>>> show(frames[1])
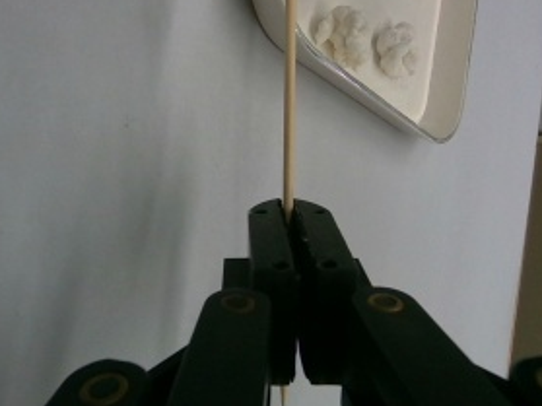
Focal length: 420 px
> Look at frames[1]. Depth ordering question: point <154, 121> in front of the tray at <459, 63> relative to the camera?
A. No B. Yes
B.
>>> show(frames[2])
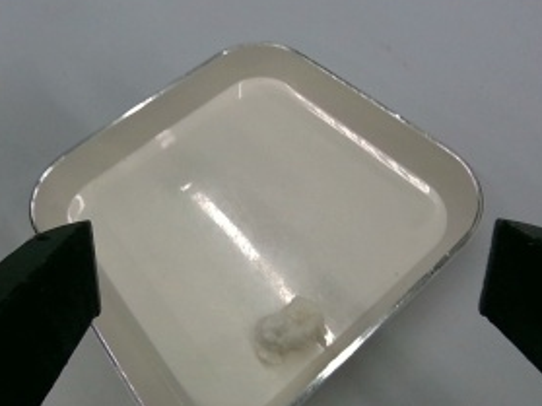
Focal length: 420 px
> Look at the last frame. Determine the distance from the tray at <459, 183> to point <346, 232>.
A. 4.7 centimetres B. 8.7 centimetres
A.
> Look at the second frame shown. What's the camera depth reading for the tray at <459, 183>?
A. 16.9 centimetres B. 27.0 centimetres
A.
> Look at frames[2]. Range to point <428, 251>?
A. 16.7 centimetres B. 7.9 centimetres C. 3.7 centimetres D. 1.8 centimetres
A.
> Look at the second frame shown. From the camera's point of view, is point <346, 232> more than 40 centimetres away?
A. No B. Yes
A.
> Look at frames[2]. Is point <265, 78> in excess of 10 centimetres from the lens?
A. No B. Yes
B.
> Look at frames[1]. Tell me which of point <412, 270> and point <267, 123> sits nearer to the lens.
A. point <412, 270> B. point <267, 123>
B.
